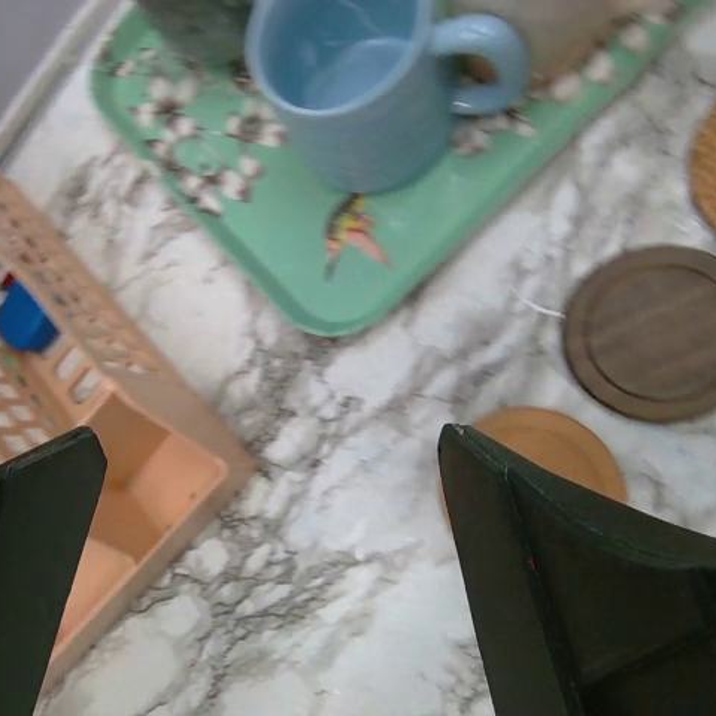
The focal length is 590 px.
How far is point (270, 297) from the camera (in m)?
0.355
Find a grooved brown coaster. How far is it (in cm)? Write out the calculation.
Position in the image: (666, 324)
Opposite edges: (664, 246), (664, 421)
Size in the image = 421 − 246 = 175 px
True size ≈ 8.8 cm
Depth = focal length × true size / size in the image = 590 × 8.8 / 175 = 29.7 cm
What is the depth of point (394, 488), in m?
0.332
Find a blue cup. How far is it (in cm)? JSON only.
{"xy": [354, 73], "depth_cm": 36.2}
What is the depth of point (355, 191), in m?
0.355
